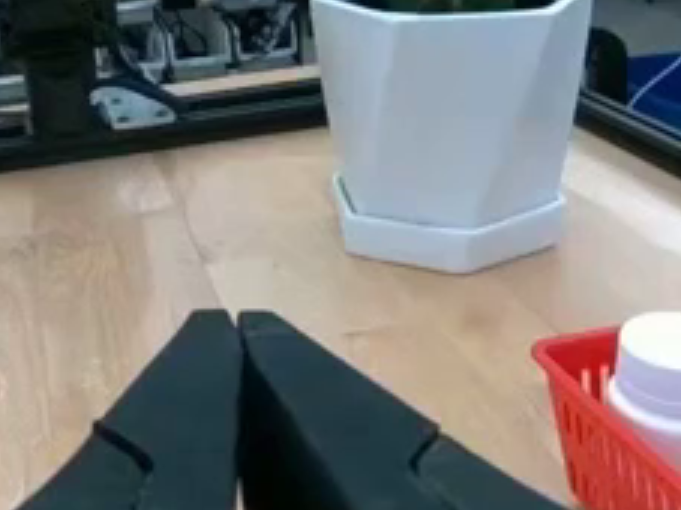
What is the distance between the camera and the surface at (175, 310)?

0.503m or so.

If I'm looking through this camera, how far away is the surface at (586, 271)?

Its depth is about 0.536m.

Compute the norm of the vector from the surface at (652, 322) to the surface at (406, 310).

Just about 0.175m.

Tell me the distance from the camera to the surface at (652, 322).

The depth is 0.340m.

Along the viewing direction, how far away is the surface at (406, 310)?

About 0.502m from the camera.

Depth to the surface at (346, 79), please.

Around 0.508m.

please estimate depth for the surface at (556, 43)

The surface at (556, 43) sits about 0.505m away.

